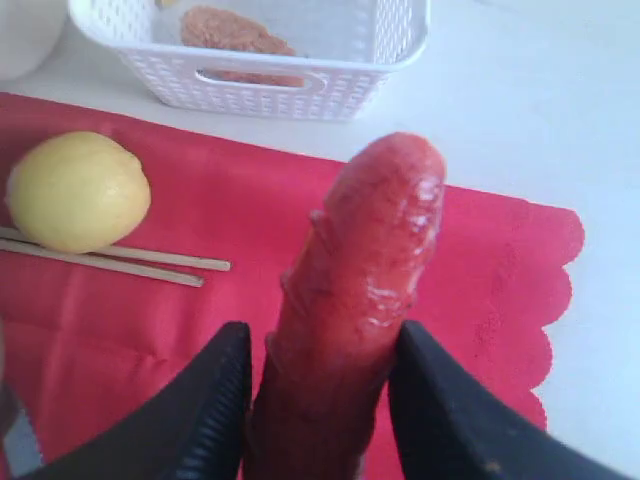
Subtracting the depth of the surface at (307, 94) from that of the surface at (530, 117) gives 5.9 cm.
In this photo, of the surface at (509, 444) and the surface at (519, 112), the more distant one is the surface at (519, 112).
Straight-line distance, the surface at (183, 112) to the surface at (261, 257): 9.7 cm.
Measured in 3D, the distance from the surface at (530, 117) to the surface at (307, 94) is 14.6 cm.
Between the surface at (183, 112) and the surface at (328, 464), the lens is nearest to the surface at (328, 464).
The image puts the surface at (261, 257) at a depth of 27.4 cm.
